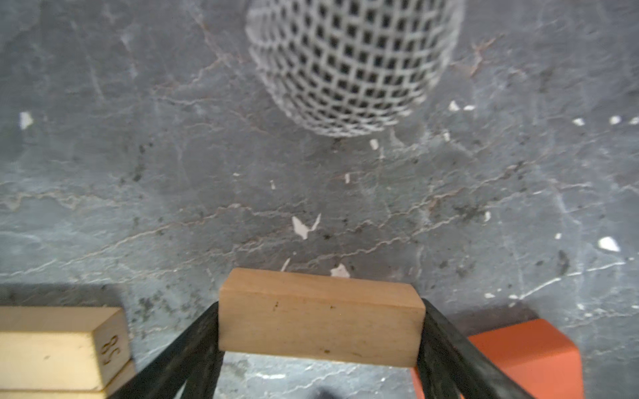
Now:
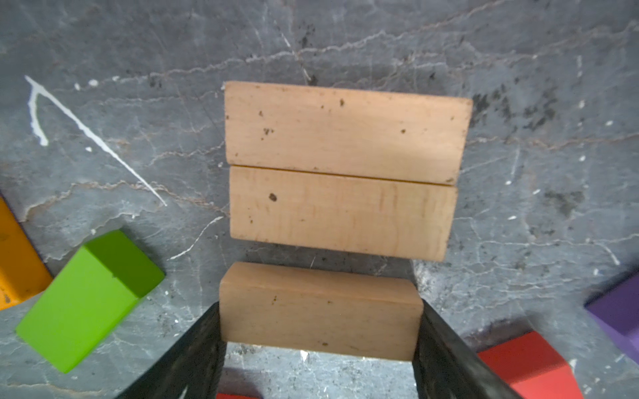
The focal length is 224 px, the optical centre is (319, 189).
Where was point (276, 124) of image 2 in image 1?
out of view
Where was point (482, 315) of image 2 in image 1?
out of view
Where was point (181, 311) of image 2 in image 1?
out of view
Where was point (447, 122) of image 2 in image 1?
[76, 350]
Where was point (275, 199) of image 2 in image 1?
out of view
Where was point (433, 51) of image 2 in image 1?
[98, 270]
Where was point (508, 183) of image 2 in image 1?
hidden
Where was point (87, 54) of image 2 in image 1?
out of view
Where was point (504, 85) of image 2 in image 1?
[160, 291]
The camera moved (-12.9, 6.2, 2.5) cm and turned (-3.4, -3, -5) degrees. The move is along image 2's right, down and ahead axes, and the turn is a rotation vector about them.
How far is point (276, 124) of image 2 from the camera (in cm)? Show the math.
In image 1: out of view, so can't triangulate
Depth by eye: about 7.0 cm
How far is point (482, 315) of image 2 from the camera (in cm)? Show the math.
In image 1: out of view, so can't triangulate
Depth by eye: about 9.5 cm
